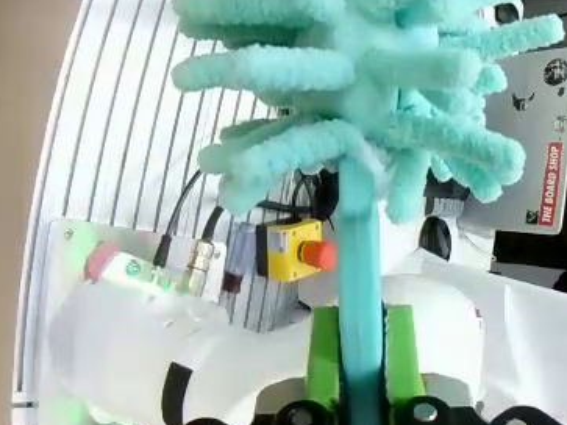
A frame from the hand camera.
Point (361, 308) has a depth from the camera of 12.5 cm.
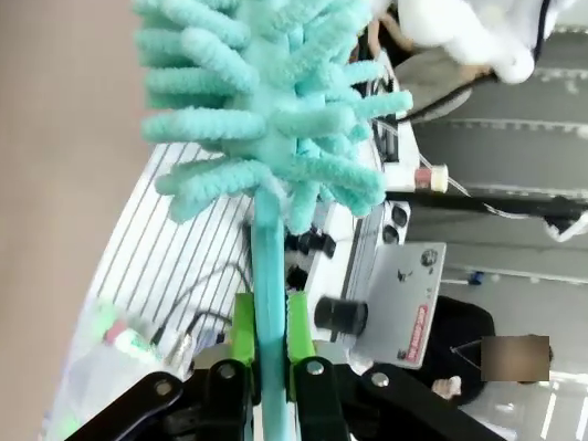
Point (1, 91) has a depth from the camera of 26.6 cm.
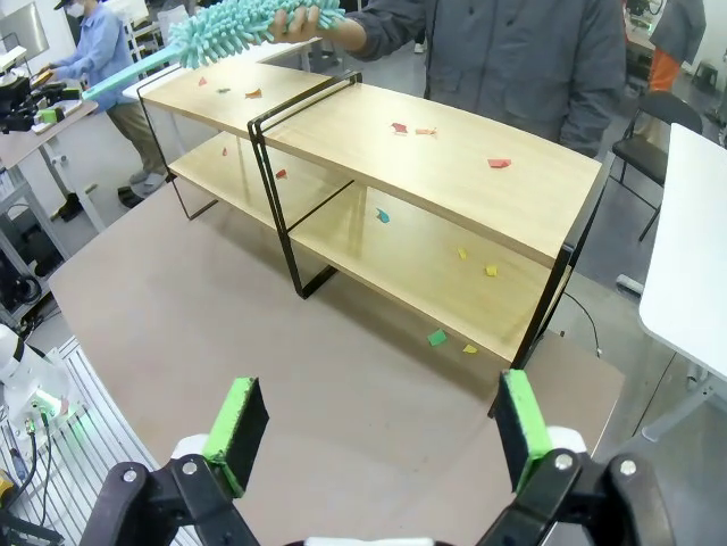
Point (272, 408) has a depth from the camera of 61.8 cm.
